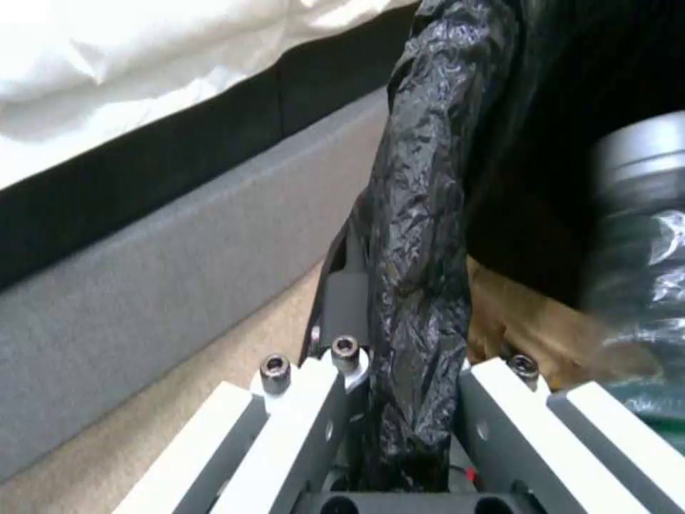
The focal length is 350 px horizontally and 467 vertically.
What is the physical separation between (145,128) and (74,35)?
11.1 centimetres

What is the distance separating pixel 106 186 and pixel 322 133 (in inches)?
12.72

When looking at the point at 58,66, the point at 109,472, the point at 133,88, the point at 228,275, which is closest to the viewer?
the point at 58,66

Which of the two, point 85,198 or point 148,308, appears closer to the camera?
point 85,198

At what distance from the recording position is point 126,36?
293 millimetres

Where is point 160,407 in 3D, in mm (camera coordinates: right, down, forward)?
(-246, 149, 464)

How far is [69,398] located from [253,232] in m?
0.27

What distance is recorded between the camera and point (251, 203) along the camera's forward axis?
0.50 meters

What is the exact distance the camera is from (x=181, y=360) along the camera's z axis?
504 mm

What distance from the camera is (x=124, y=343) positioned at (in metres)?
0.43

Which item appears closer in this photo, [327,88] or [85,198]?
[85,198]

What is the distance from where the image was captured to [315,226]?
24.22 inches

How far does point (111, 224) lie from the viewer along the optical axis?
38.1 centimetres

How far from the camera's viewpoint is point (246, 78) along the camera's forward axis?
0.42 m

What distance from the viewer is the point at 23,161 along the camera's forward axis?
0.26m

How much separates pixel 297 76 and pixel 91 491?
0.47 meters

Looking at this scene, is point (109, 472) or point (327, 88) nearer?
point (109, 472)

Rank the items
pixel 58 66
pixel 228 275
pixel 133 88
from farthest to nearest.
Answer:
pixel 228 275
pixel 133 88
pixel 58 66

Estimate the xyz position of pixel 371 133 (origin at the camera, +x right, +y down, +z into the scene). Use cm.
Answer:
(5.3, -18.6, 69.1)

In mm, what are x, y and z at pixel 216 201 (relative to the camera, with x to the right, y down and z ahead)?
(-168, -56, 458)

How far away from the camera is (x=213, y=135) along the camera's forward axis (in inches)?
17.35

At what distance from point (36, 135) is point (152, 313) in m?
0.22

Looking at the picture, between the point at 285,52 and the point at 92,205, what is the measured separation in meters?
0.28
